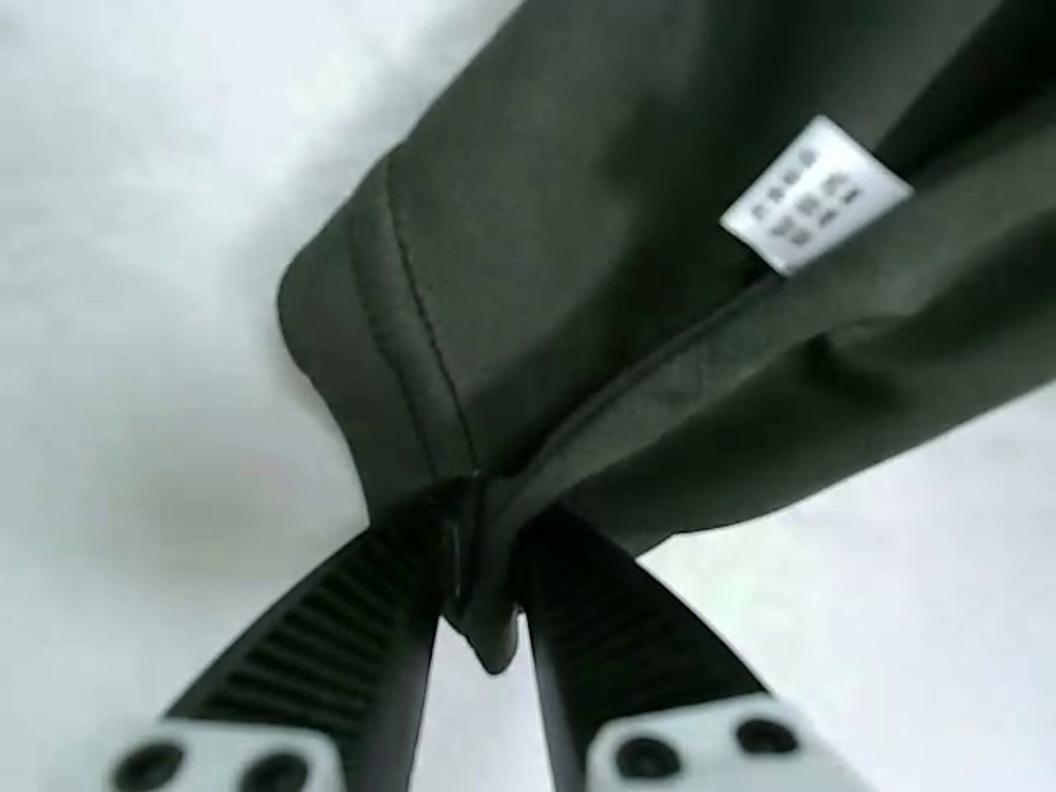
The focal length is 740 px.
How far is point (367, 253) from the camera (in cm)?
10.2
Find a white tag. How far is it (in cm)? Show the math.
Pixel: (812, 197)
Edge pixels: (772, 164), (847, 236)
Size in the image = √((847 − 772)² + (236 − 164)²) = 104 px
Actual size ≈ 1.5 cm
Depth = focal length × actual size / size in the image = 740 × 1.5 / 104 = 10.7 cm
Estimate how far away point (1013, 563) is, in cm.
13.1
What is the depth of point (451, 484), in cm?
12.1
